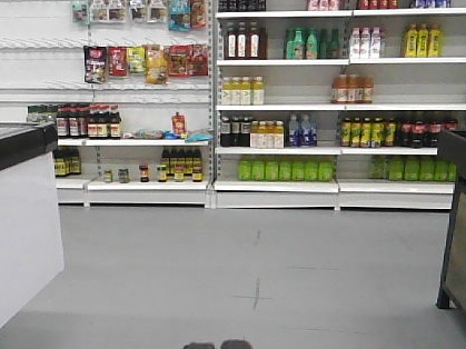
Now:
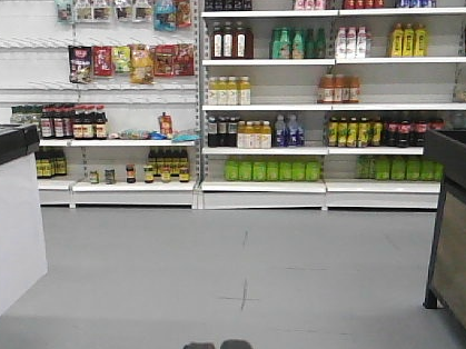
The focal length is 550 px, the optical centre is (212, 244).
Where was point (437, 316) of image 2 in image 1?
[450, 315]
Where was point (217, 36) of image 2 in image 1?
[231, 36]
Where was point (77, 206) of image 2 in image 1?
[91, 205]
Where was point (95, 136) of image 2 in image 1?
[109, 135]
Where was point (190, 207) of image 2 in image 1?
[203, 206]
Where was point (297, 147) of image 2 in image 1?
[310, 147]
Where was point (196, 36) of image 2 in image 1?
[210, 36]
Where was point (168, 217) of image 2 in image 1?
[181, 216]
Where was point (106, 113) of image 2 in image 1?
[120, 113]
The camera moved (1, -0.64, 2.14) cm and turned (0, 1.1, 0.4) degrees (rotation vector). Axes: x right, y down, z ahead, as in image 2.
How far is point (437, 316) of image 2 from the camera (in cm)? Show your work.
Match in image 1: (450, 315)
Lens distortion: small
Without the rotation = (450, 315) rotated by (0, -1.1, -0.4) degrees = (438, 313)
Shift in y = 313 - 316 = -3 px, too small to triangulate
Estimated depth ≈ 229.0 cm
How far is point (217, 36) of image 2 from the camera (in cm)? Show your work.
Match in image 1: (231, 36)
Lens distortion: small
Without the rotation = (231, 36) rotated by (0, -1.1, -0.4) degrees = (219, 36)
Shift in x = 219 - 217 = 2 px, too small to triangulate
Estimated depth ≈ 367.1 cm
